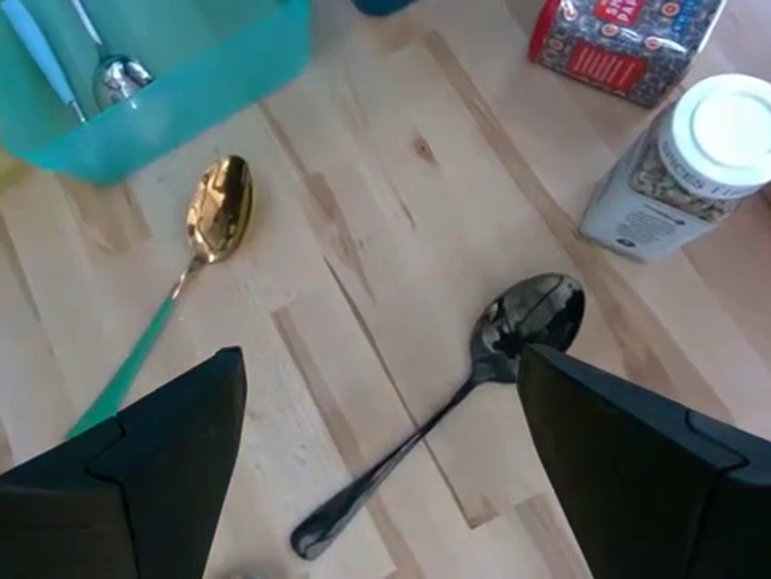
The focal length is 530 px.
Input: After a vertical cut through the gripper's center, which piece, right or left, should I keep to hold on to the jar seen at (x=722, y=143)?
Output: right
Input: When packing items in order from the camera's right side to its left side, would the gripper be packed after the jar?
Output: yes
